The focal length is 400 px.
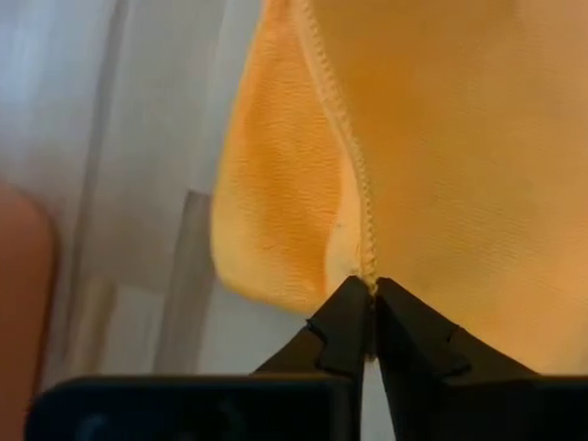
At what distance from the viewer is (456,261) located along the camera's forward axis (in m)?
0.170

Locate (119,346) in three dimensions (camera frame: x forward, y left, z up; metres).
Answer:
(0.202, 0.085, -0.062)

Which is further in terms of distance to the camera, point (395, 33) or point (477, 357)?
point (395, 33)

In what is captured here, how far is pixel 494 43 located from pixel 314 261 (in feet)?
0.390

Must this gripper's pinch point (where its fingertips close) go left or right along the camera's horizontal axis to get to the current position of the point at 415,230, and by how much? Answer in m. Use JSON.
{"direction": "right", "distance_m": 0.033}

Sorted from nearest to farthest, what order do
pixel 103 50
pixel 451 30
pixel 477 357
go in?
pixel 477 357
pixel 451 30
pixel 103 50

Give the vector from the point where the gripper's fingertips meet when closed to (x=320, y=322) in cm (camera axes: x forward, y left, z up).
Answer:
(-3.2, 1.6, 0.1)

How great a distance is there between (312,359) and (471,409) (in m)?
0.024

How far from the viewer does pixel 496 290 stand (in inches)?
6.65

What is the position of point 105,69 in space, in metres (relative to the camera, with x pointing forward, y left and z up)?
(0.190, 0.085, 0.069)

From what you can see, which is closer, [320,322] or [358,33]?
[320,322]

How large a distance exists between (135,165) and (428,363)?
0.170 m

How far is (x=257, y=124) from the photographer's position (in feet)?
0.554

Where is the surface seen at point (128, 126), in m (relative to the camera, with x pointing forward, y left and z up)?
(0.191, 0.076, 0.043)

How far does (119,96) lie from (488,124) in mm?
166

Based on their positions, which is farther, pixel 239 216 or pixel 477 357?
pixel 239 216

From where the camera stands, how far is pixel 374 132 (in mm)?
169

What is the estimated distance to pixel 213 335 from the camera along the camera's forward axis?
19.5cm

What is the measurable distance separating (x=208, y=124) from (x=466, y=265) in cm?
13.2

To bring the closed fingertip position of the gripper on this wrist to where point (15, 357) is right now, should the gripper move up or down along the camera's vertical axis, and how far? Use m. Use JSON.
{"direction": "down", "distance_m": 0.038}

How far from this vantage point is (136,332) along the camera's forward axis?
200 mm

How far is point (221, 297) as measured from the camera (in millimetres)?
193

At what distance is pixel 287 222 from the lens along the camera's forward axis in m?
0.167

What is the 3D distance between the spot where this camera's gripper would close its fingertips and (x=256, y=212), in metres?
0.076

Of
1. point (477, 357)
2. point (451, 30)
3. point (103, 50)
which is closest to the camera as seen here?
point (477, 357)

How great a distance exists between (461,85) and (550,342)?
0.122 m

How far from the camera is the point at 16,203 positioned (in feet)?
0.610
